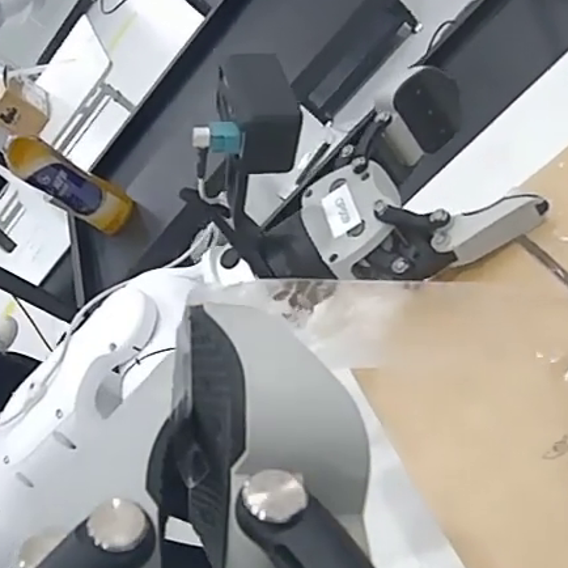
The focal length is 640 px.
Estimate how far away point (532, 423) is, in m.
0.293
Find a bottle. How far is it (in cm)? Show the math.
Pixel: (80, 193)
Endpoints: (7, 148), (127, 220)
Apparent size = √((127 − 7)² + (220 − 148)²) = 140 px
True size ≈ 17.9 cm
Distance from the camera = focal length × true size ÷ apparent size = 640 × 17.9 ÷ 140 = 81.8 cm
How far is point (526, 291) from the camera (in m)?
0.323
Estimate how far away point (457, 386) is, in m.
0.330
